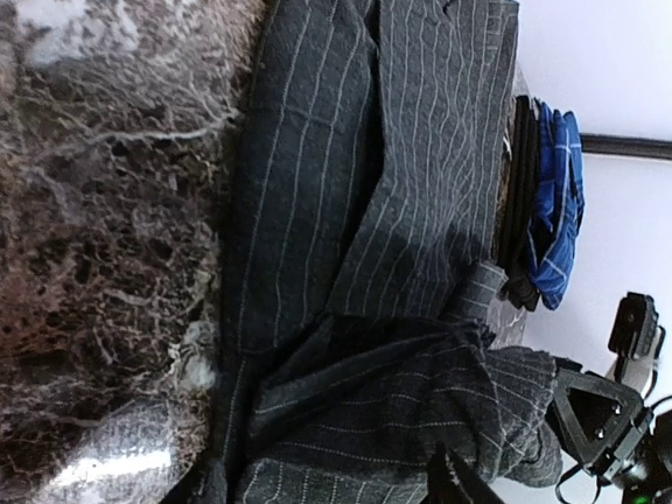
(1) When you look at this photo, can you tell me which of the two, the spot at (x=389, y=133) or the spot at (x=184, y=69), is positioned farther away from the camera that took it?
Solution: The spot at (x=389, y=133)
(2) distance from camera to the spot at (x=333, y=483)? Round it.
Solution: Roughly 11cm
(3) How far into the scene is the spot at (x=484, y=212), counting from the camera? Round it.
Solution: Roughly 29cm
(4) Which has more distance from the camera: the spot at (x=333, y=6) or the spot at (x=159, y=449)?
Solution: The spot at (x=333, y=6)
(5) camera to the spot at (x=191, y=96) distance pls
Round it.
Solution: Roughly 10cm
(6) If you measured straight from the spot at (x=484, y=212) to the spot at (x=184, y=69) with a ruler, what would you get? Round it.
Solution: Roughly 25cm
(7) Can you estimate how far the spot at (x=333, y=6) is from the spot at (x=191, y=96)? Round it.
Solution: Roughly 7cm
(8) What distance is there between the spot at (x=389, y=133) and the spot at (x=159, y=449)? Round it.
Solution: Roughly 15cm
